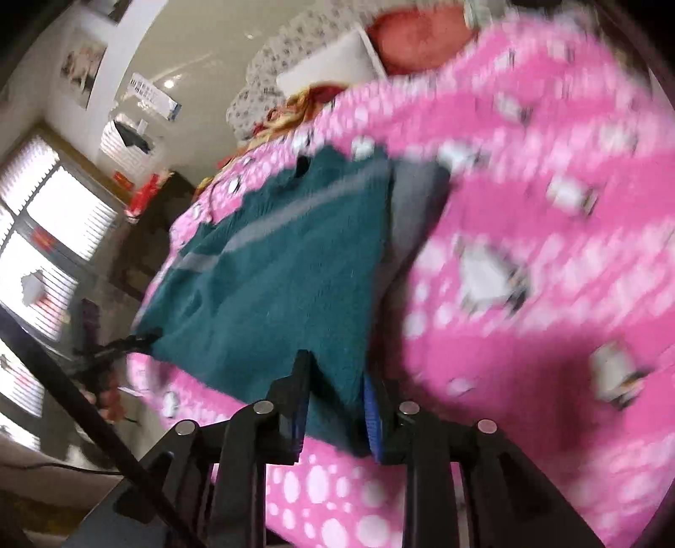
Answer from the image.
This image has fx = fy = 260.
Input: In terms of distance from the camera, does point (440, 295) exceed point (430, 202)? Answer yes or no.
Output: no
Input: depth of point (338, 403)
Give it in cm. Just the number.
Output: 11.5
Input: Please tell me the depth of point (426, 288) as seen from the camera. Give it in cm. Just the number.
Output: 14.1
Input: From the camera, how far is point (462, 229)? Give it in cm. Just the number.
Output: 14.8
